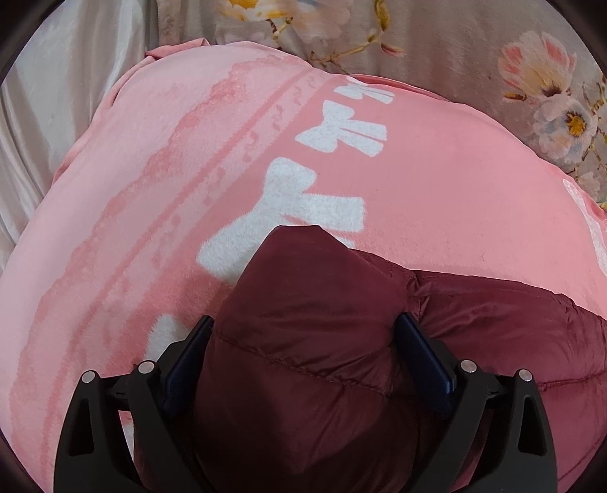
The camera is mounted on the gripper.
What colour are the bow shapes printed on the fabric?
The bow shapes are white.
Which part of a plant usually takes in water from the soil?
The roots usually take in water from the soil.
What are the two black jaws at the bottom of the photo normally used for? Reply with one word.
Gripping
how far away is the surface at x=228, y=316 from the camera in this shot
~97 millimeters
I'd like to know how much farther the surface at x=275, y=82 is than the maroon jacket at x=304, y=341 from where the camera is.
~157 millimeters
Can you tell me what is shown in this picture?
Two black gripper fingers are at a puffy maroon quilted item in front of pink fabric printed with white bows, with floral fabric behind it.
